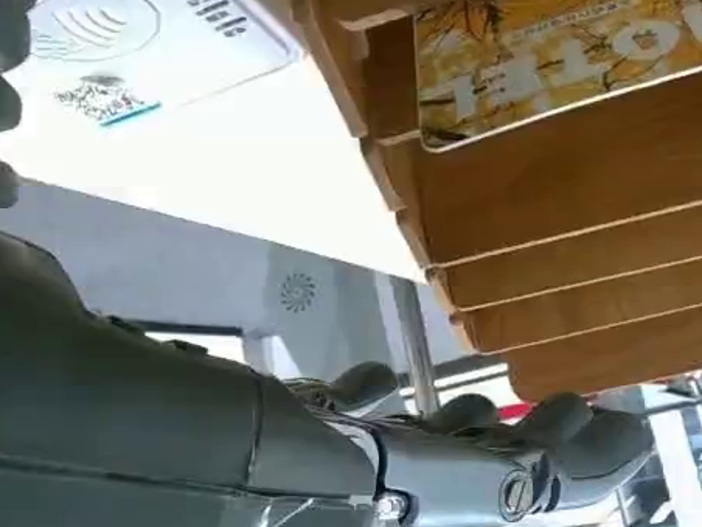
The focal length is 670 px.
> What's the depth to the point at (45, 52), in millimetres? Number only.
198
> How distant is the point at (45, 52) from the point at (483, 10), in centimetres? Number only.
13.1
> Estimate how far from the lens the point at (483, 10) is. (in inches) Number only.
4.7
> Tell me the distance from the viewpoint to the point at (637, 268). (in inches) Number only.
7.6
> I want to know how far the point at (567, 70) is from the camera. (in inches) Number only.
4.0
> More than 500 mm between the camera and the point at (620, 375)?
No
